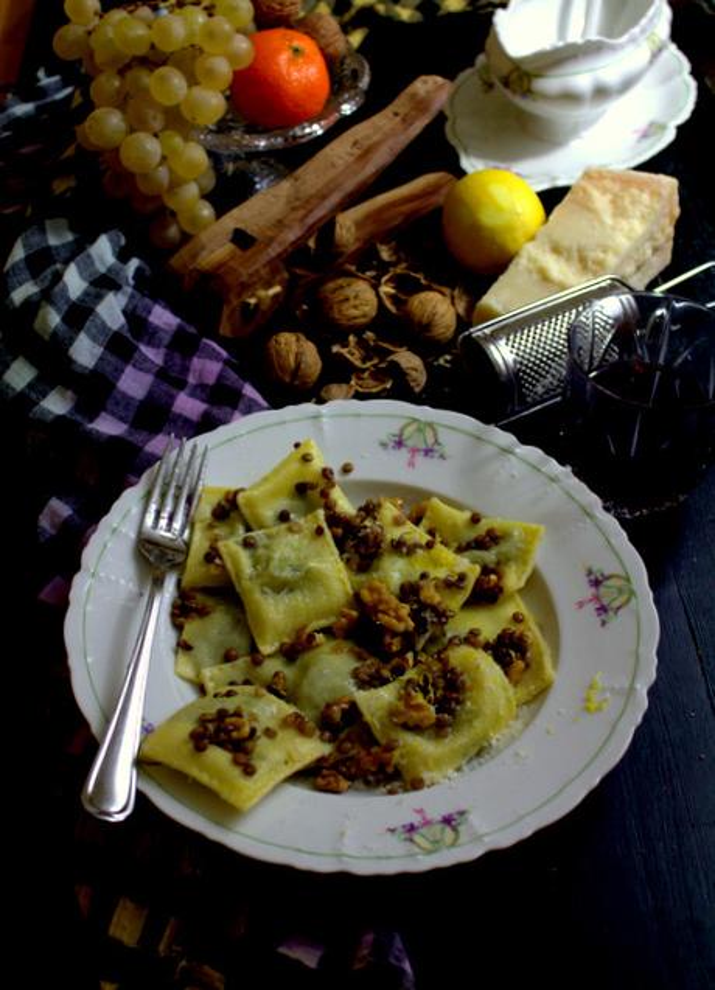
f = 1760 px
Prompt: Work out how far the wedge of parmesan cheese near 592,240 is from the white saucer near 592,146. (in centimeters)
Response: 13.2 centimeters

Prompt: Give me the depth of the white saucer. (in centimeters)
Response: 108.0 centimeters

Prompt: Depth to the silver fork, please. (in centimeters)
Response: 80.5 centimeters

